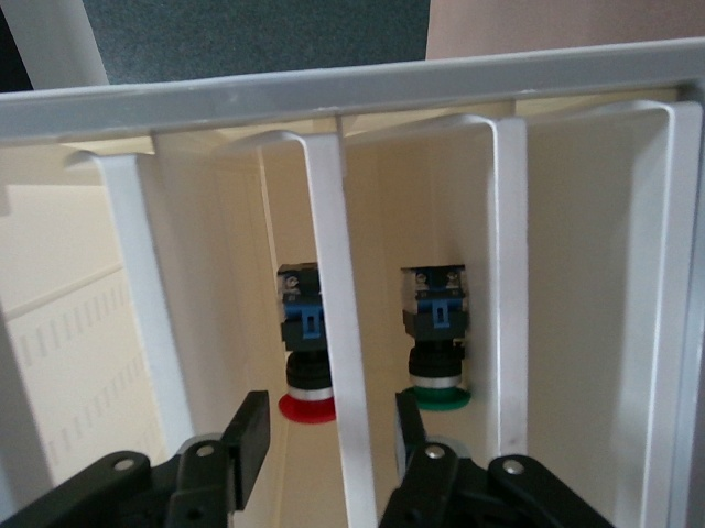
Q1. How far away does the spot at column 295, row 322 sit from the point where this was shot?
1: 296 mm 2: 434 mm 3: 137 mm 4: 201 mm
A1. 4: 201 mm

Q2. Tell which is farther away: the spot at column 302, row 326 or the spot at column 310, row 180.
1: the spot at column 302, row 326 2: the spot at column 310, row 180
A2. 1: the spot at column 302, row 326

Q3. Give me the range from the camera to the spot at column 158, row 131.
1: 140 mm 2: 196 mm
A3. 1: 140 mm

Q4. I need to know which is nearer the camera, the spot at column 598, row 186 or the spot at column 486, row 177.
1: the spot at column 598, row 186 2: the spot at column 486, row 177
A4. 2: the spot at column 486, row 177

